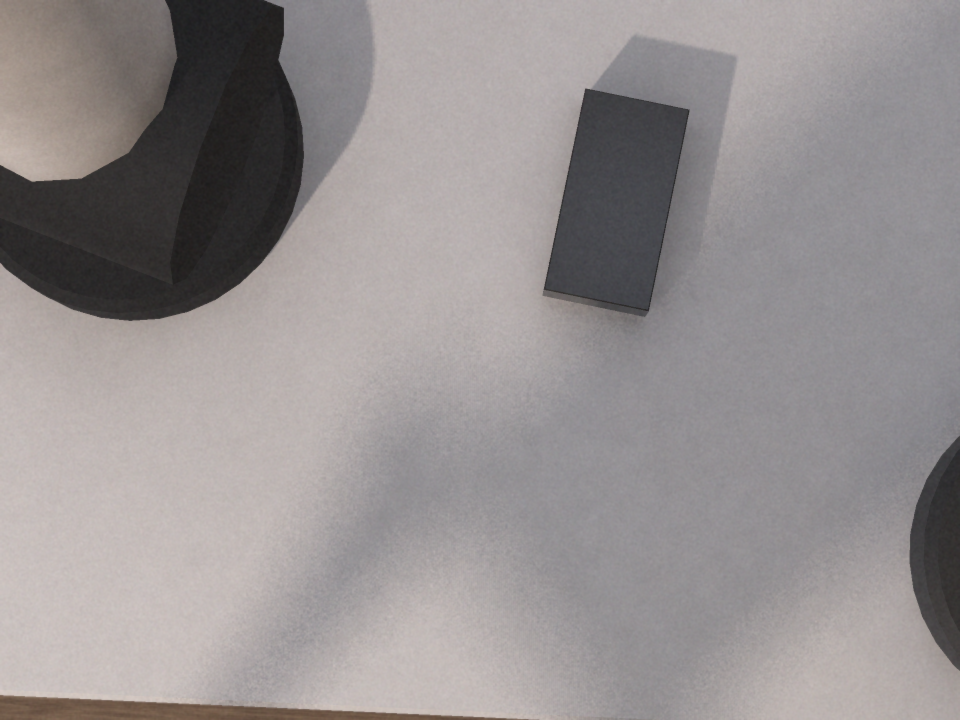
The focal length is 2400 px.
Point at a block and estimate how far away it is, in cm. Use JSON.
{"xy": [616, 202], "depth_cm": 81.9}
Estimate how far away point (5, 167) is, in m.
0.688
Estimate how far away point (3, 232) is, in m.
0.803
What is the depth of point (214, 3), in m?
0.694
